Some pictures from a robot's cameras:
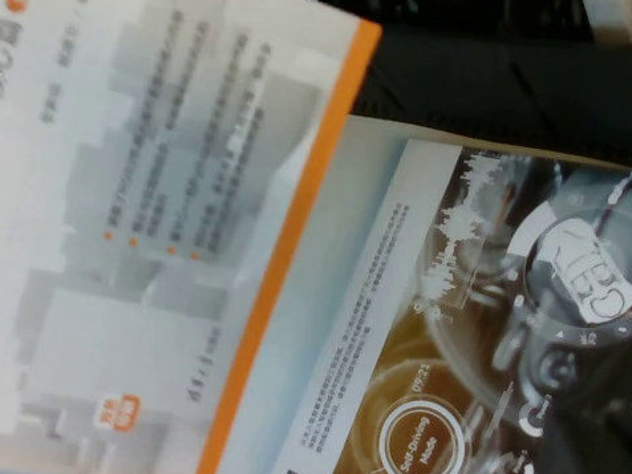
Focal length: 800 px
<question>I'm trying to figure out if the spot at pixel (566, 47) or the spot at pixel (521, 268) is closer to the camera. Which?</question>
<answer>Checking the spot at pixel (566, 47) against the spot at pixel (521, 268), the one with less depth is the spot at pixel (566, 47).</answer>
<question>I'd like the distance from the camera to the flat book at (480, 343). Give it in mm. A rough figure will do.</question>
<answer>The flat book at (480, 343) has a depth from the camera of 347 millimetres.</answer>
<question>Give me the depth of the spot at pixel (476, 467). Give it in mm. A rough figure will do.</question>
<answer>The distance from the camera to the spot at pixel (476, 467) comes out to 329 millimetres.</answer>
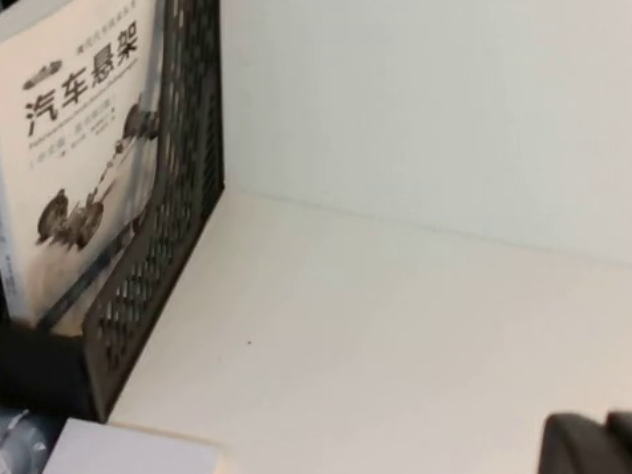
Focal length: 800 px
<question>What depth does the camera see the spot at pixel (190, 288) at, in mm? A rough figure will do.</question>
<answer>From the lens, the spot at pixel (190, 288) is about 615 millimetres away.</answer>
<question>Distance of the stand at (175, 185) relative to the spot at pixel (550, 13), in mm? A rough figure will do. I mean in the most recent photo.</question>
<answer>Going straight from the spot at pixel (550, 13) to the stand at (175, 185) covers 274 millimetres.</answer>
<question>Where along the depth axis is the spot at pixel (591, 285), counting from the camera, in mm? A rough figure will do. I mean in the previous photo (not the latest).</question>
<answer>Relative to the camera, the spot at pixel (591, 285) sits at a depth of 332 millimetres.</answer>
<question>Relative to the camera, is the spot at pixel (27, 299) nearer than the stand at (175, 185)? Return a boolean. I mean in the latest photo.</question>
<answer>true</answer>
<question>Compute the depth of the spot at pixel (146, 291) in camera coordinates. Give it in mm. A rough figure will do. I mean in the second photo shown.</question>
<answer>The camera sees the spot at pixel (146, 291) at a depth of 559 millimetres.</answer>
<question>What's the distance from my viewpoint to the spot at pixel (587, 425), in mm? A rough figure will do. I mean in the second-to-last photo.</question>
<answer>The z-distance from the camera to the spot at pixel (587, 425) is 110 millimetres.</answer>
